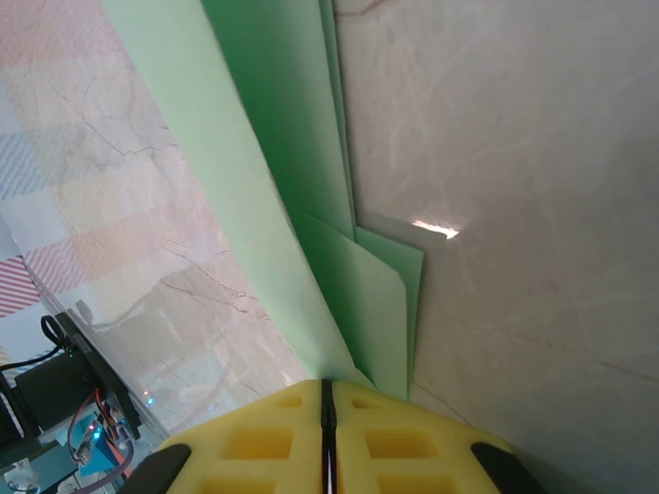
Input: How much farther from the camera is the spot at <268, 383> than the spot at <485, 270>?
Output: 6.8 cm.
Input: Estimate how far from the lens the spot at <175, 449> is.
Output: 6.1 cm.
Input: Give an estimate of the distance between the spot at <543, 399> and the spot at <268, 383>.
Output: 8.4 cm.
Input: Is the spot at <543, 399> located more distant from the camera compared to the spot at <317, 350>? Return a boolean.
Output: False
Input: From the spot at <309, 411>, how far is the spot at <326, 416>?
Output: 0.4 cm.
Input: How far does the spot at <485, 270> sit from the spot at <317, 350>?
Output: 4.4 cm.
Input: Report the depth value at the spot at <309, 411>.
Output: 7.3 cm.
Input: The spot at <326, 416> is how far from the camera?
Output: 7.5 cm.
